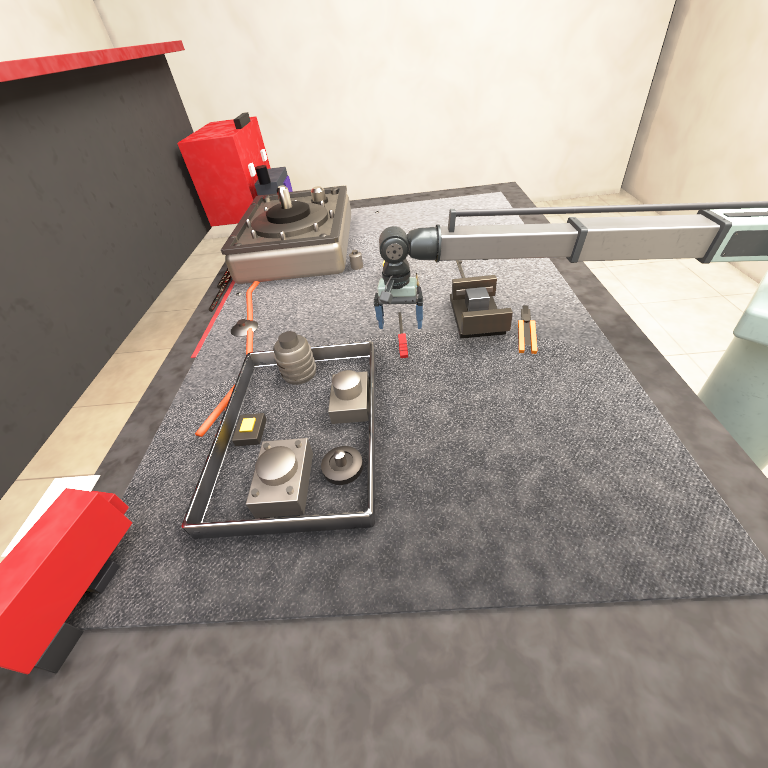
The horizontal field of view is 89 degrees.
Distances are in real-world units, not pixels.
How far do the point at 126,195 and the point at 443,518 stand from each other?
162.0cm

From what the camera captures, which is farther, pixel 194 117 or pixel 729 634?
pixel 194 117

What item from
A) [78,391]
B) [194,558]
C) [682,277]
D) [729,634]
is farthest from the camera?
[682,277]

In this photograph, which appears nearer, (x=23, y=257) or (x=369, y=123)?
(x=23, y=257)

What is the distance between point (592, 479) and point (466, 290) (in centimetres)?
63.2

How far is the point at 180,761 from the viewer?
526mm

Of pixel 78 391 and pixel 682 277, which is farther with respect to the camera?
pixel 682 277

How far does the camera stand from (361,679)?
1.873ft

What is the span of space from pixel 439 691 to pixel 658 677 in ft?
0.993

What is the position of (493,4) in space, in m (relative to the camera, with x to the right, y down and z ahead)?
(0.805, -2.790, 2.861)

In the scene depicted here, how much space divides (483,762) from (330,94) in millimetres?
3992

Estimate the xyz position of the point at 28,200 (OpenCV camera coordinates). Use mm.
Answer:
(-973, -502, 1065)

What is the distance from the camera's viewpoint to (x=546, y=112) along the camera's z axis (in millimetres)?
3320

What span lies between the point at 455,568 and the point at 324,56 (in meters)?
3.782

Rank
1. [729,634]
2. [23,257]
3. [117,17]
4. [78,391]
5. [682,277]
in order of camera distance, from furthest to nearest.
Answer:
[117,17] → [682,277] → [78,391] → [23,257] → [729,634]

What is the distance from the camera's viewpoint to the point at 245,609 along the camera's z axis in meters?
0.649

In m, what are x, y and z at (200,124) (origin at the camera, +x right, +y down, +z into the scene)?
(-1.574, -2.226, 3.338)

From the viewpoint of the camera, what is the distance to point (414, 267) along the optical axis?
4.768 feet

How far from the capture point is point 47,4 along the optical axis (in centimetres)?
241.6

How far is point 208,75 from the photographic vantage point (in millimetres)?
3114

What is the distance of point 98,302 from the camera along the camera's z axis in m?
1.281

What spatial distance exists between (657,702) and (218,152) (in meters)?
2.261

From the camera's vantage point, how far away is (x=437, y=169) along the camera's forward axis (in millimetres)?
3609
